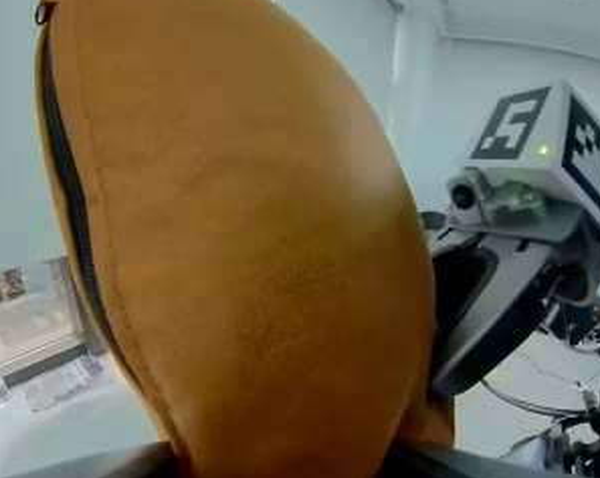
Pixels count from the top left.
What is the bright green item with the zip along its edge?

The item with the zip along its edge is brownish orange, not green, and looks like a leathery pouch or cushion.

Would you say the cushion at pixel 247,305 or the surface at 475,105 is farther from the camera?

surface at 475,105

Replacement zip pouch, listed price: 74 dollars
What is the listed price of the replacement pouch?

74 dollars

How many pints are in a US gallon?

8 pints

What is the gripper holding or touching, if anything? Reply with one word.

Pouch

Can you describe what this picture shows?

A large brownish-orange zipped item fills the middle of a close-up view, with a grey device carrying black-and-white square markers to the right and a pale room behind.

